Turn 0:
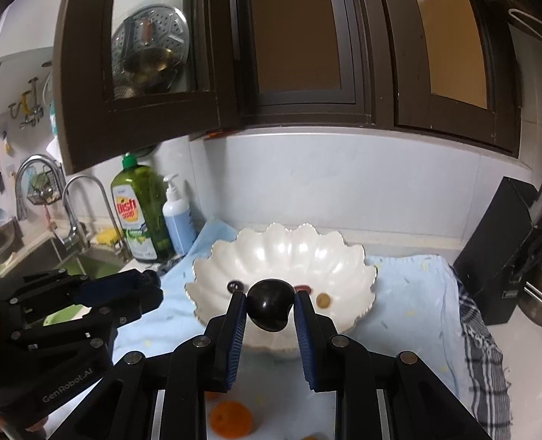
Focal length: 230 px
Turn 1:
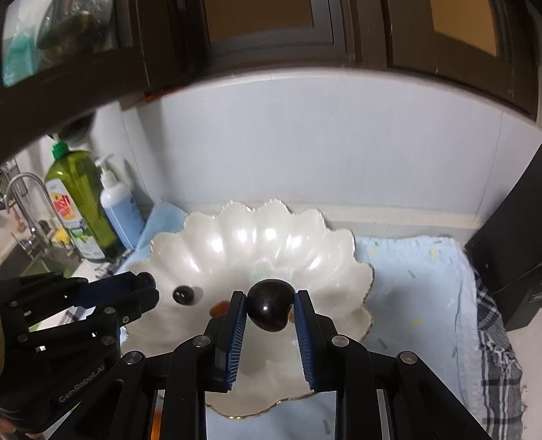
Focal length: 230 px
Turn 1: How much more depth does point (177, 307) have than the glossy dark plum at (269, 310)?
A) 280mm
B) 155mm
B)
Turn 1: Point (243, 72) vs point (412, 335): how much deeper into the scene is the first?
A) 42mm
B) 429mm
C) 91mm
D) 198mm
C)
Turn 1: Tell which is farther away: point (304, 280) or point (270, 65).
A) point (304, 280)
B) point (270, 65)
B)
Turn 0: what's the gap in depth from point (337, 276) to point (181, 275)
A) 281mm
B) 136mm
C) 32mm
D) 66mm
D)
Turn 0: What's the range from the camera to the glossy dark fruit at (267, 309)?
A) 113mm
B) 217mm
A)
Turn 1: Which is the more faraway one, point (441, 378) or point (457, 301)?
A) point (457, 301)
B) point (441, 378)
A)
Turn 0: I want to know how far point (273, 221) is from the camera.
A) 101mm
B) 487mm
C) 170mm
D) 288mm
B)
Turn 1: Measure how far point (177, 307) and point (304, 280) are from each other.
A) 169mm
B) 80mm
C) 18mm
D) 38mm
A)
